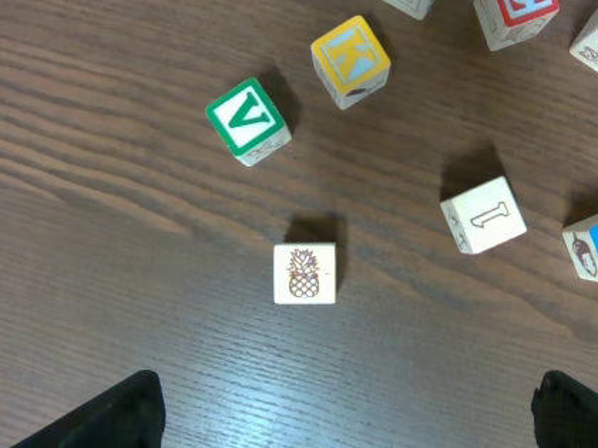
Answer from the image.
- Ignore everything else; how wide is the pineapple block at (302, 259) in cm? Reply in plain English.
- Edge to edge, the pineapple block at (302, 259) spans 3.0 cm.
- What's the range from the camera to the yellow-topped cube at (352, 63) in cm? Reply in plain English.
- The yellow-topped cube at (352, 63) lies at roughly 22.8 cm from the camera.
